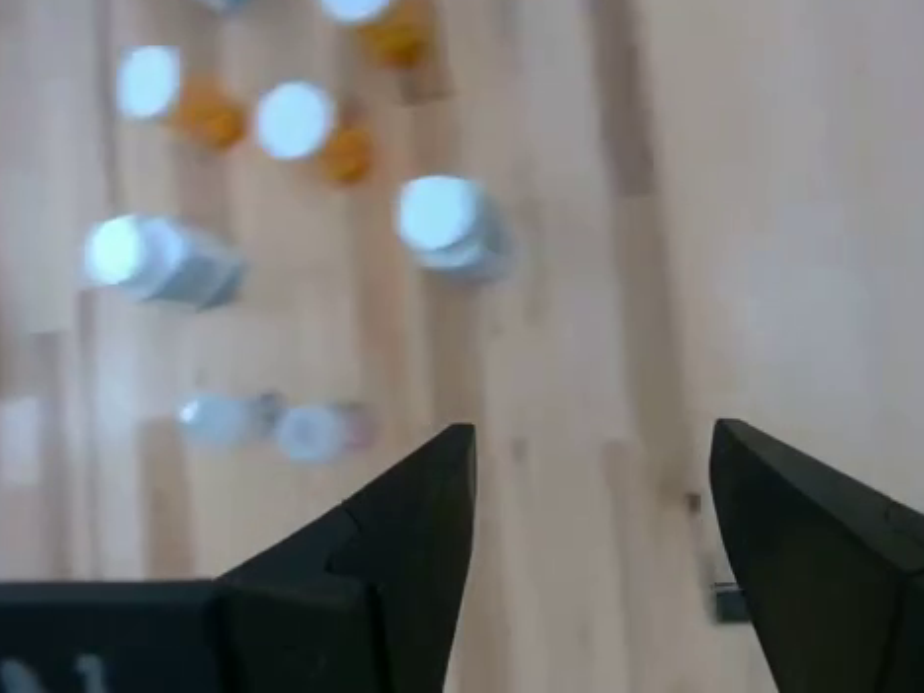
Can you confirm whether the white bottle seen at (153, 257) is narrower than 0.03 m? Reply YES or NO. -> NO
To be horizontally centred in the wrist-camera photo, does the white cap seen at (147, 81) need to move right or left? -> Right
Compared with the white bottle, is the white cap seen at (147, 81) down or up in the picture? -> Up
